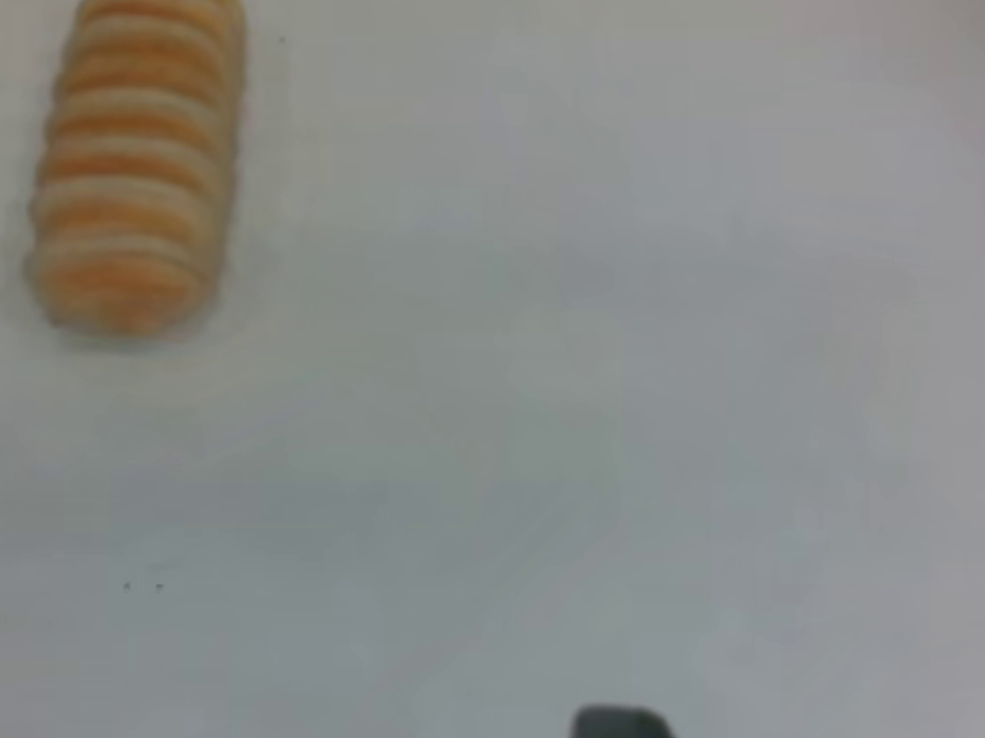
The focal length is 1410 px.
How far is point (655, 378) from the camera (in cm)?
47.8
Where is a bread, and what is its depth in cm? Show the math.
Position in the image: (136, 145)
Opposite edges: (45, 132), (234, 160)
Apparent span = sqrt((234 - 45)**2 + (160 - 132)**2) = 191 px
Real span ~ 6.3 cm
Distance from the camera = focal length * real span / apparent span = 1410 * 6.3 / 191 = 46.5 cm
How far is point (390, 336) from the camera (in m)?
0.483
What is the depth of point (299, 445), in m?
0.464
